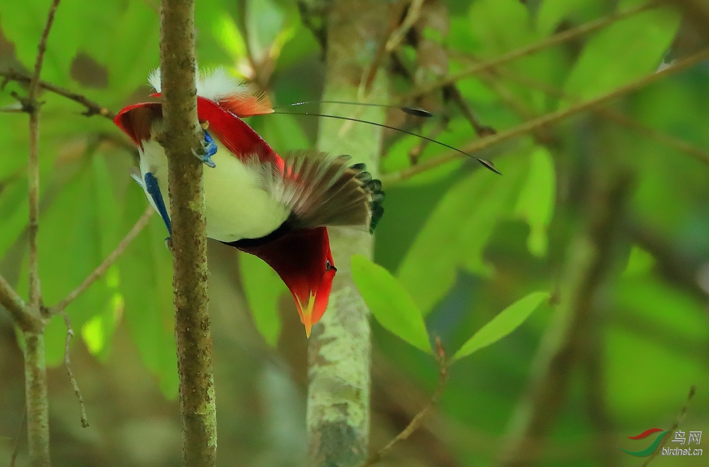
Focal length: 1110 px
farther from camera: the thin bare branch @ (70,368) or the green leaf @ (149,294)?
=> green leaf
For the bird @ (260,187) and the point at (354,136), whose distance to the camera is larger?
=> point at (354,136)
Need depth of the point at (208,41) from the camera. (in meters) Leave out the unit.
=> 0.79
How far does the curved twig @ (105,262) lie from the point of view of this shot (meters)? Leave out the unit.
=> 0.63
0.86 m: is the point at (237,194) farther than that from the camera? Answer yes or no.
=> No
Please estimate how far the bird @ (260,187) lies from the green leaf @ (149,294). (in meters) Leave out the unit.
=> 0.25
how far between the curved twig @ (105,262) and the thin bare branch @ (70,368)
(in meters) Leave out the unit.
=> 0.09
